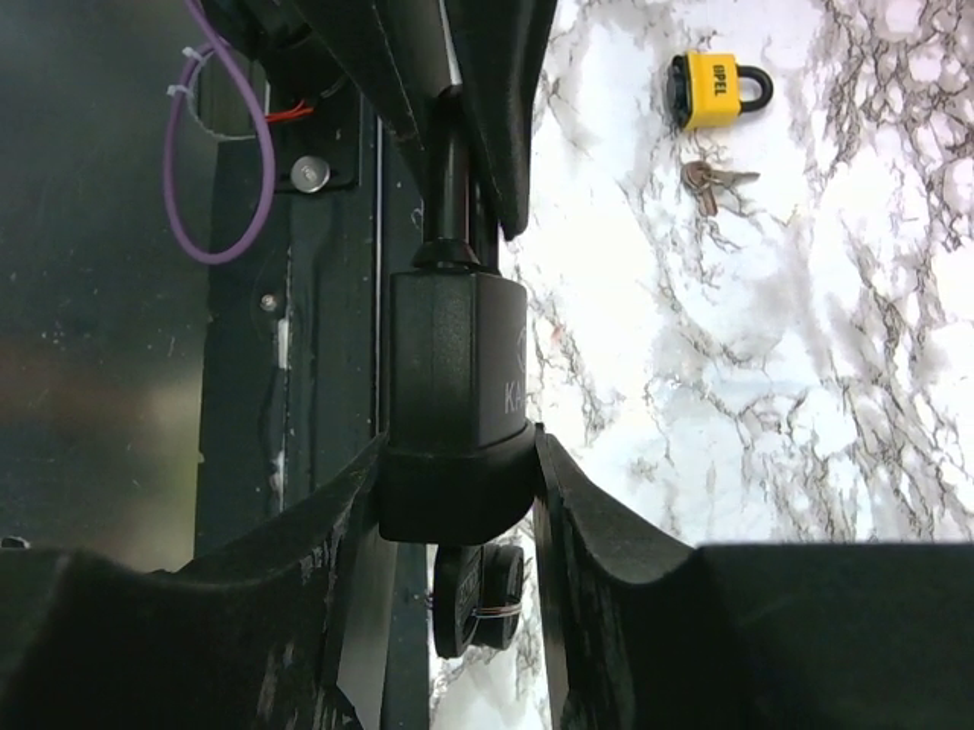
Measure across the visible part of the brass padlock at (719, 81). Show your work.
Physical size ≈ 4.7 cm
Edge pixels: (719, 53), (719, 125)
Apparent size = 125 - 53 = 72 px
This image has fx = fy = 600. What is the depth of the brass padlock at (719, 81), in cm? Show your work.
Depth = focal length * physical size / apparent size = 600 * 4.7 / 72 = 39.2 cm
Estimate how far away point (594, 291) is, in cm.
40.8
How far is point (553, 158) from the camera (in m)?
0.43
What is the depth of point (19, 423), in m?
0.43
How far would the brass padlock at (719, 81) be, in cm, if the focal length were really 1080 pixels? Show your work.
Depth = focal length * physical size / apparent size = 1080 * 4.7 / 72 = 70.5 cm
